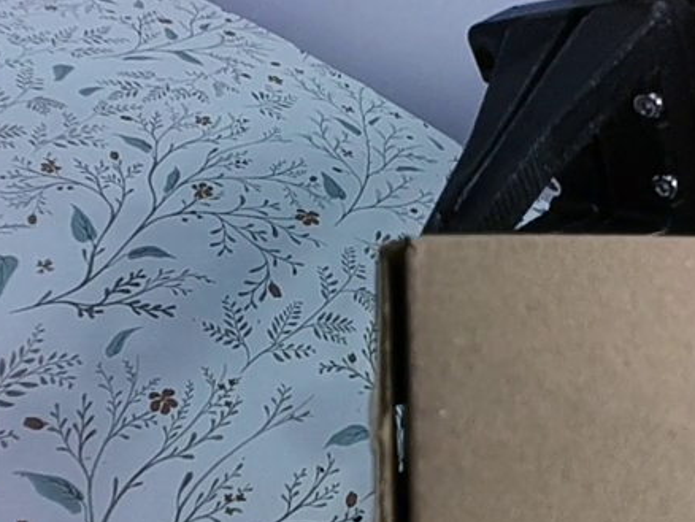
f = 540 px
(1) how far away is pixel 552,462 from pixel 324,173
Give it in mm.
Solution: Straight line: 395 mm.
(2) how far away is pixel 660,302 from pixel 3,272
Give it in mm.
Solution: Straight line: 295 mm.
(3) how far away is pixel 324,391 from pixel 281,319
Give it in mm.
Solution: Straight line: 50 mm.
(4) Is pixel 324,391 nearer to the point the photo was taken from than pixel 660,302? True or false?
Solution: false
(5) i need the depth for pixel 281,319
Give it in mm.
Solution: Maybe 305 mm.
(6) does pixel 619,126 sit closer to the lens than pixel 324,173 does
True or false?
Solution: true
